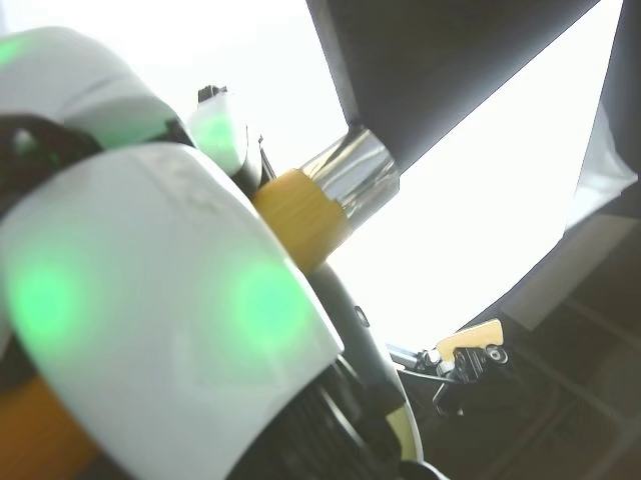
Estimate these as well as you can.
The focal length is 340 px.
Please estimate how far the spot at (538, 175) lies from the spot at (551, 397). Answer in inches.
79.2 inches
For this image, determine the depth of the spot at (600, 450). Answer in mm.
1688 millimeters
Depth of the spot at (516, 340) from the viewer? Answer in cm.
211.8 centimeters
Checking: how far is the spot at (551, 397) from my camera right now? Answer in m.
1.957 meters
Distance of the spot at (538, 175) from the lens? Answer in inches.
19.0 inches
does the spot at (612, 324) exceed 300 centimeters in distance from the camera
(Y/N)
N
